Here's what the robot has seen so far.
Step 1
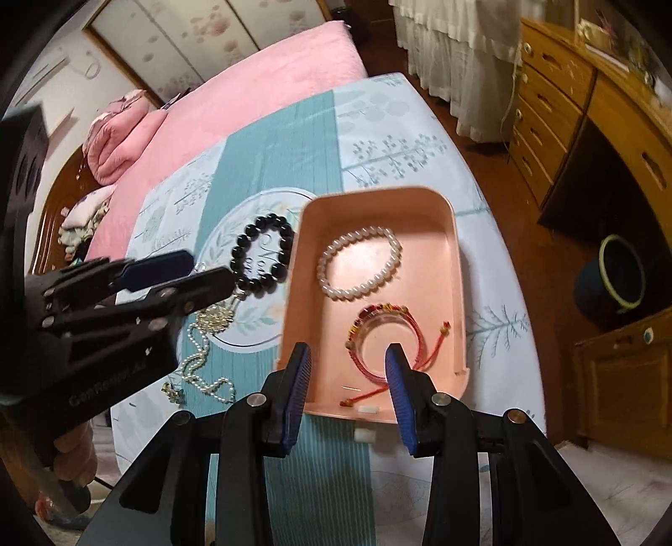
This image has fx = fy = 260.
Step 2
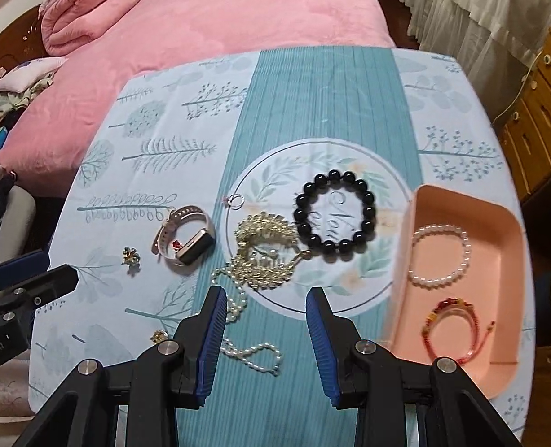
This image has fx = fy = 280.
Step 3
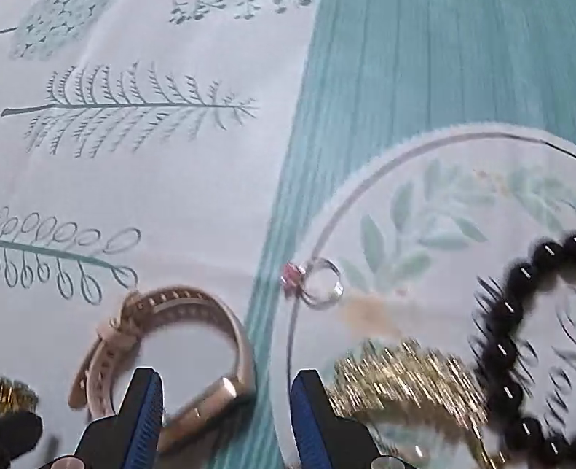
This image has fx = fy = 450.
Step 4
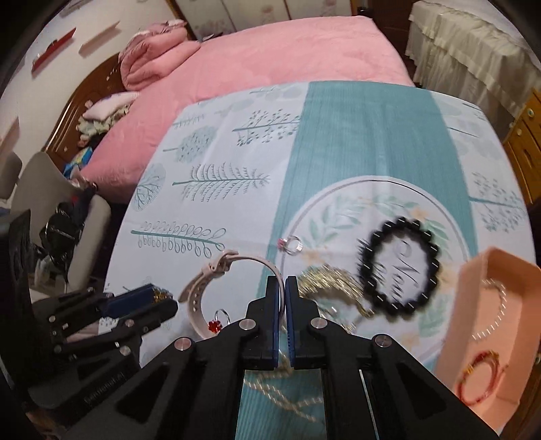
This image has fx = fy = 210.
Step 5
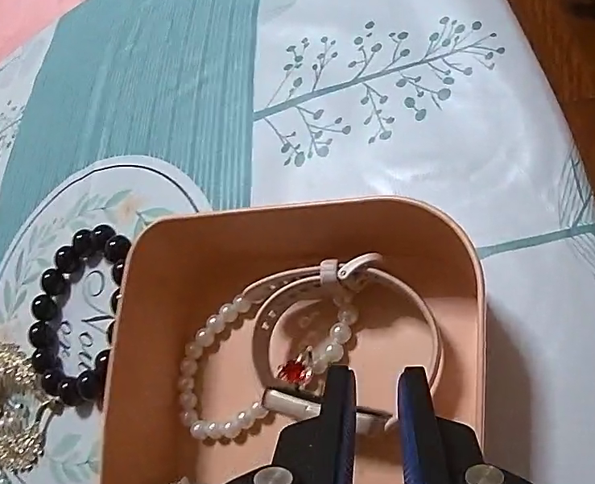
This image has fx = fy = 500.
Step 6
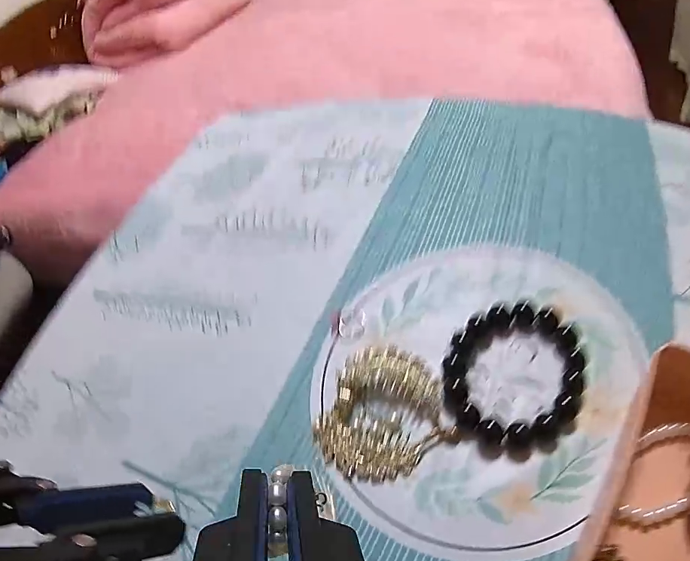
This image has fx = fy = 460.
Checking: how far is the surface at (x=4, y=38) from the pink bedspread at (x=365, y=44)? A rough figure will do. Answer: 157 cm
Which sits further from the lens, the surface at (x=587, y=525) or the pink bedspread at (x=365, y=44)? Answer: the pink bedspread at (x=365, y=44)
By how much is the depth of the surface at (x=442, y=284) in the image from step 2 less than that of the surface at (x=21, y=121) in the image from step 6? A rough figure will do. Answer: 112 cm
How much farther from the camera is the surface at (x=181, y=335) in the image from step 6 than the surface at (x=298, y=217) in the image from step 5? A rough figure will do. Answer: 17 cm
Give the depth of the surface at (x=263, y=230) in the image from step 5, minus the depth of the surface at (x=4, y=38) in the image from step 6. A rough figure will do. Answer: -121 cm
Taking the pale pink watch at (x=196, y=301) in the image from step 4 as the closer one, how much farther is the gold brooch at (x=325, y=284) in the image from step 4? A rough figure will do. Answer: 4 cm
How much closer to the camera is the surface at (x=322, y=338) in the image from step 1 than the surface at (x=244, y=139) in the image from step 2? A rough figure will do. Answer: 12 cm
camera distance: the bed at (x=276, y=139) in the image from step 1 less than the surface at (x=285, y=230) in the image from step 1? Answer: no
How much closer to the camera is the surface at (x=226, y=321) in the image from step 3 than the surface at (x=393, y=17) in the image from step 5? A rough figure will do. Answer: 7 cm
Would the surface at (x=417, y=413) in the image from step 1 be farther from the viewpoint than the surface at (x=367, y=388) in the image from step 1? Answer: no
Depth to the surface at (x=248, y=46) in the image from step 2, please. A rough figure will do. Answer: 66 cm
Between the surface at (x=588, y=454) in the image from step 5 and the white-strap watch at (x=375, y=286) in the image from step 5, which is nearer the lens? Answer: the surface at (x=588, y=454) in the image from step 5
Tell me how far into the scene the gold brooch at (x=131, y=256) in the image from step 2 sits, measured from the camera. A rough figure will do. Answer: 29 cm
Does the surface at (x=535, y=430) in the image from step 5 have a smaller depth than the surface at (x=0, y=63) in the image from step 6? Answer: yes
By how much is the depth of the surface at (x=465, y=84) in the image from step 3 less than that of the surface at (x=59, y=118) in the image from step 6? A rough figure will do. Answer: 119 cm
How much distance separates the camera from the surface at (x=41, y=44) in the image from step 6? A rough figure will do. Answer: 154 cm
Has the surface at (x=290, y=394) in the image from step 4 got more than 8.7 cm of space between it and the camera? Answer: yes
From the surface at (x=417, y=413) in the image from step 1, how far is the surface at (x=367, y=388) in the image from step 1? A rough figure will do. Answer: 13 cm
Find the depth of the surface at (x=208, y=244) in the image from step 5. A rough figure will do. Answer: 19 cm
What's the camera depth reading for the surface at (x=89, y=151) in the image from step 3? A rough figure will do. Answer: 21 cm
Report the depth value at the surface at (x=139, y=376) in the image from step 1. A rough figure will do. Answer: 6 cm
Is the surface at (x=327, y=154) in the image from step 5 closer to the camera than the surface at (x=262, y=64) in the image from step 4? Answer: yes
